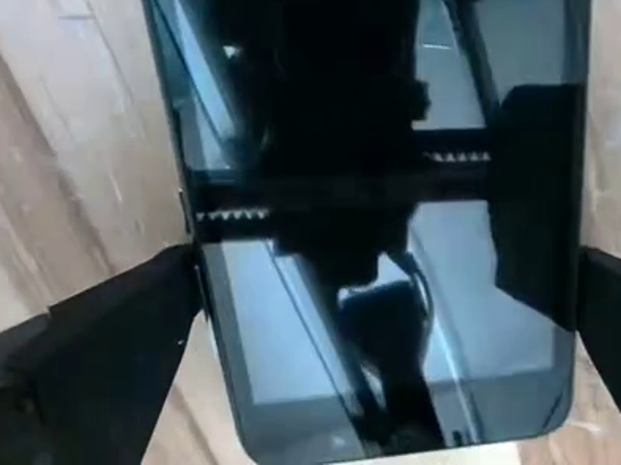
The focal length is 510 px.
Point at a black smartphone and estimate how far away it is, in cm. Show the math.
Position in the image: (369, 22)
Endpoints: (183, 181), (580, 181)
Apparent size = 580 − 183 = 397 px
True size ≈ 7.3 cm
Depth = focal length × true size ÷ apparent size = 510 × 7.3 ÷ 397 = 9.4 cm
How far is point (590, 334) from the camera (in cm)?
9.8
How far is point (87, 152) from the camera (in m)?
0.108
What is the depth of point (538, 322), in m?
0.100
